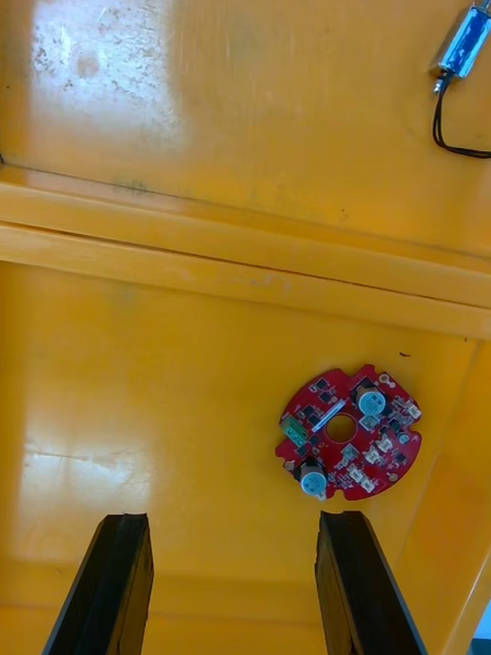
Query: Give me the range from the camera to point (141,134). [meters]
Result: 0.221
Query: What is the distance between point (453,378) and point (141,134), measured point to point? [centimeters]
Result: 24.2
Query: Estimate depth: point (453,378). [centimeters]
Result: 28.2
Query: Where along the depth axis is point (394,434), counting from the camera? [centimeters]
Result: 27.5
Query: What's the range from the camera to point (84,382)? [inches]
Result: 10.3
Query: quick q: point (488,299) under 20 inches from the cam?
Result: Yes
